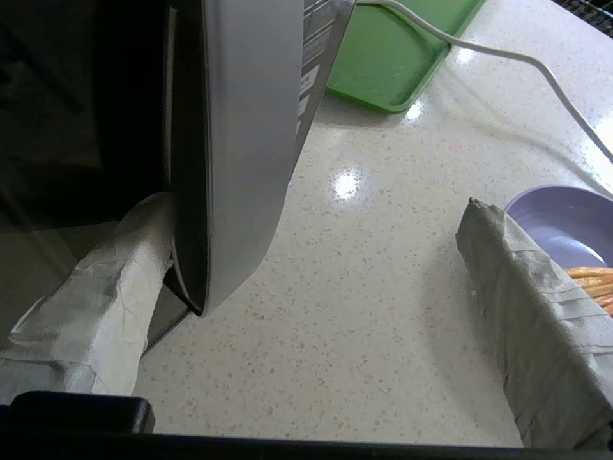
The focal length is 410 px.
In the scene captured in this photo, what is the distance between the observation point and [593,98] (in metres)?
0.477

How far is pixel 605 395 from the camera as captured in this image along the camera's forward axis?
7.2cm

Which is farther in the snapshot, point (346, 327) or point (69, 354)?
point (346, 327)

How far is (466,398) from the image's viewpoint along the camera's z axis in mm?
301

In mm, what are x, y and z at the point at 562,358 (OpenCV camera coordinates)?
(48, 24, 81)

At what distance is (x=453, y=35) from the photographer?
0.448m

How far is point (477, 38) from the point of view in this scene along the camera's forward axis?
46.5cm

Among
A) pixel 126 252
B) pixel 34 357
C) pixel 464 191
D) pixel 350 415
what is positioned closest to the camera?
pixel 34 357

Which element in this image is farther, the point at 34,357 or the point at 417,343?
the point at 417,343

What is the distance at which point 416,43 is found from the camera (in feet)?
1.431

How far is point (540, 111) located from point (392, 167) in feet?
0.658

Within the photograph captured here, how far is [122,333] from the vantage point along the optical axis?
0.083 metres

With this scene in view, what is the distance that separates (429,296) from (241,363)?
0.153 m

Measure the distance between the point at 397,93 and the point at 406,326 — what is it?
220mm

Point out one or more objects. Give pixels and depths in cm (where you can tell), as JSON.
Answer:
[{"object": "green tray", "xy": [392, 64], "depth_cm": 41.3}, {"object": "white cable", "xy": [558, 84]}]

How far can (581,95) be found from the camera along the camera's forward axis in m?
0.474

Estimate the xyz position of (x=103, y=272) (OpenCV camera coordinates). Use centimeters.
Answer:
(-4.4, 0.9, 8.7)

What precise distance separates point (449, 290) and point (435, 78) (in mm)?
221
